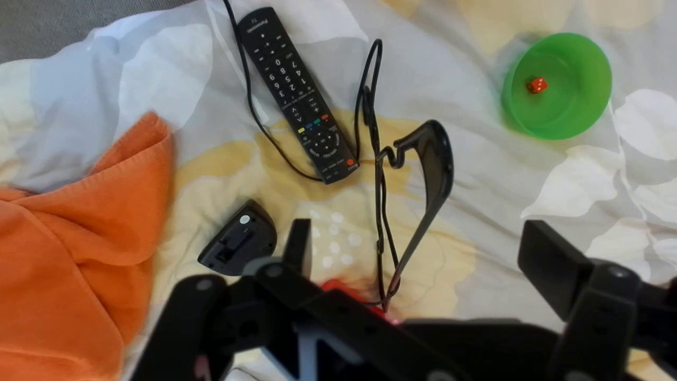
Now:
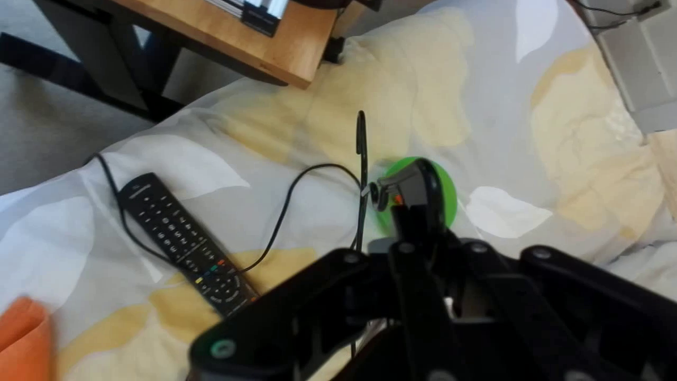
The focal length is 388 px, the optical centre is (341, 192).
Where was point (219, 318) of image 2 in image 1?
[314, 172]
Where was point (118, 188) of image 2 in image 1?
[236, 19]
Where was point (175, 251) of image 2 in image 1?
[283, 96]
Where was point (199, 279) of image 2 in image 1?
[301, 129]
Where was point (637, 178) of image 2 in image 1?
out of view
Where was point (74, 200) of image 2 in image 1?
[197, 27]
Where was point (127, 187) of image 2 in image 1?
[245, 19]
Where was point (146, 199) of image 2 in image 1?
[262, 35]
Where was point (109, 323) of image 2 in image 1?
[219, 152]
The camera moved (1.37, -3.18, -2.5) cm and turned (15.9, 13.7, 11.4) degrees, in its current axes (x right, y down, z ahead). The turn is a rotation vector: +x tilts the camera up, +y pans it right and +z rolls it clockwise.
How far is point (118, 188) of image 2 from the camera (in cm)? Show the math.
Match in image 1: (236, 19)
Lens distortion: small
With the camera's turn undone = (236, 19) rotated by (-15.9, -13.7, -11.4) degrees = (116, 159)
Parallax in y = 159 - 188 = -29 px
Pixels from centre = 159 - 192 = -33 px
Depth = (focal length × move down - pixels from centre × move ahead) / parallax = (388 × (-3.18) - (-33) × (-2.5)) / (-29) = (-1233.84 - 82.5) / (-29) = -1316.34 / (-29) = 45.4 cm
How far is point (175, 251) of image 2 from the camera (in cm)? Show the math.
Match in image 1: (283, 96)
Lens distortion: small
With the camera's turn undone = (283, 96) rotated by (-15.9, -13.7, -11.4) degrees = (177, 226)
Parallax in y = 226 - 251 = -25 px
Pixels from centre = 226 - 192 = 34 px
Depth = (focal length × move down - pixels from centre × move ahead) / parallax = (388 × (-3.18) - 34 × (-2.5)) / (-25) = (-1233.84 - (-85)) / (-25) = -1148.84 / (-25) = 46.0 cm
